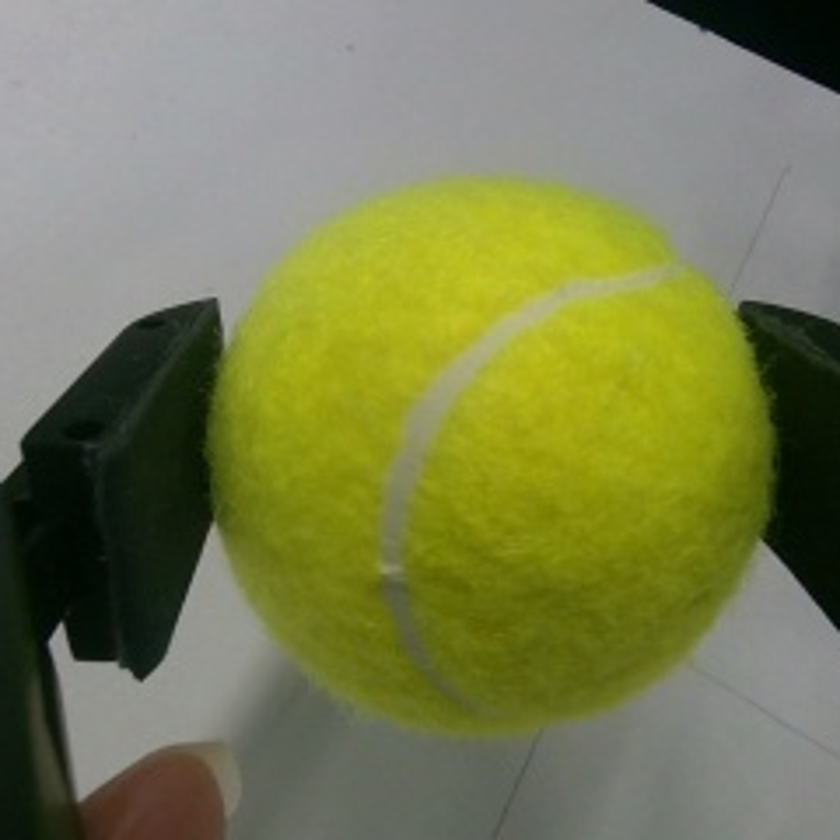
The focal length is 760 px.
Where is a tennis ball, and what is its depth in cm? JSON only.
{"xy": [491, 446], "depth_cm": 7.6}
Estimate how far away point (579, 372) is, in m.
0.078
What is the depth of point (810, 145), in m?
0.282
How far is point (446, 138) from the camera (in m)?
0.246
